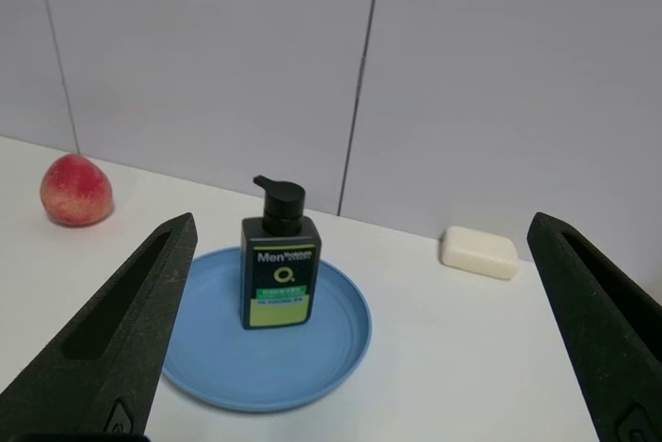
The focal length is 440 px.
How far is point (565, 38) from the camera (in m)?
0.426
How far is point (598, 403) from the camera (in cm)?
8.5
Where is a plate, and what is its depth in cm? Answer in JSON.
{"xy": [257, 370], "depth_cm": 37.0}
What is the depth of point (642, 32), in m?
0.408
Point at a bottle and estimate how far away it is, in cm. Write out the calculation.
Position in the image: (282, 243)
Edges: (241, 252), (319, 252)
Apparent span = 319 - 241 = 78 px
Real span ~ 6.4 cm
Distance = focal length * real span / apparent span = 440 * 6.4 / 78 = 36.1 cm
